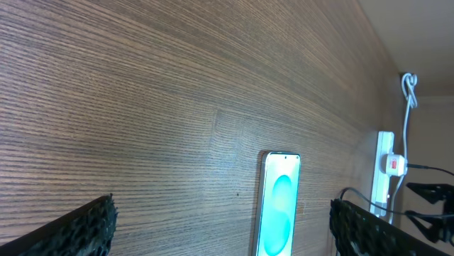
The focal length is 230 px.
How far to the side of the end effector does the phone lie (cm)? 6.2 to the right
